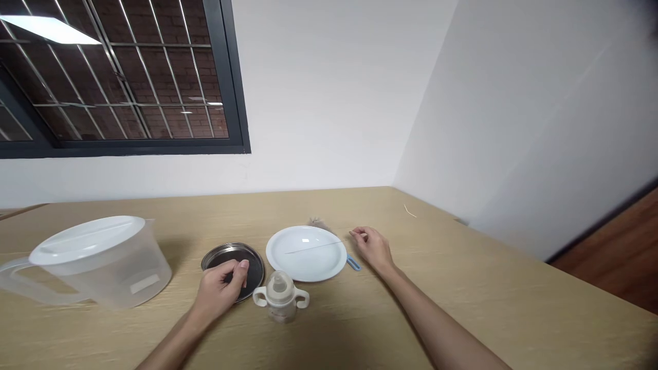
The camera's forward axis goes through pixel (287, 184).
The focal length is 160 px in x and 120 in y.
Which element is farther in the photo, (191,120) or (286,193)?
(191,120)

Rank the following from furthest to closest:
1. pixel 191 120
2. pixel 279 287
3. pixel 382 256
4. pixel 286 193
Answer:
1. pixel 191 120
2. pixel 286 193
3. pixel 382 256
4. pixel 279 287

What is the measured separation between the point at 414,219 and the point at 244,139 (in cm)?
86.2

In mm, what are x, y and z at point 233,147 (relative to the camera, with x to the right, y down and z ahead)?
(-271, -244, 794)

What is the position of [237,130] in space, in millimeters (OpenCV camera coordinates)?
(-242, -341, 758)

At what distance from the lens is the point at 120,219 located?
30.1 centimetres

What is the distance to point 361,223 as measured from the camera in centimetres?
60.7

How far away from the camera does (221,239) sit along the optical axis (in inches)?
20.56

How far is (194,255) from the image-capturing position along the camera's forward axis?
0.456 metres

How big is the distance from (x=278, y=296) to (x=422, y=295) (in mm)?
270

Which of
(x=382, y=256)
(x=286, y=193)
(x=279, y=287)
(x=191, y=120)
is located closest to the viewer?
(x=279, y=287)

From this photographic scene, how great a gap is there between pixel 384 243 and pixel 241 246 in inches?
14.84

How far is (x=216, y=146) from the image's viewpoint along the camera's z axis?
79.8 cm

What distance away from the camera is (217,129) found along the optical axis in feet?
4.614

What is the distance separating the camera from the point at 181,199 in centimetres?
65.4

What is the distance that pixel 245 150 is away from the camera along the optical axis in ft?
2.602

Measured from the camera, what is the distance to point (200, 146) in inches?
31.07

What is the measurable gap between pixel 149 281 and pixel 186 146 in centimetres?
70.4

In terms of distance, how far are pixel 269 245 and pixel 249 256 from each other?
0.419ft

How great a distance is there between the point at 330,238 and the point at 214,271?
11.41 inches

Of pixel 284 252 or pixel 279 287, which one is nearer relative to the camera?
pixel 279 287

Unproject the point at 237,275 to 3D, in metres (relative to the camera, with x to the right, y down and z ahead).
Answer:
(-0.085, 0.201, 0.268)
